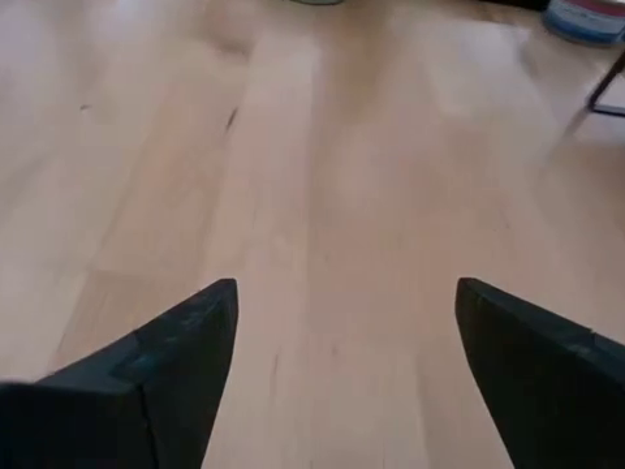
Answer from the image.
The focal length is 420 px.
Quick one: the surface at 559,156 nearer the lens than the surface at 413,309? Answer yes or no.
no
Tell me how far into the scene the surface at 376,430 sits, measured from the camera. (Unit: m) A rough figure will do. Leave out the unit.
0.16
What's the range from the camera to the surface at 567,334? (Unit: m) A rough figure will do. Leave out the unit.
0.07
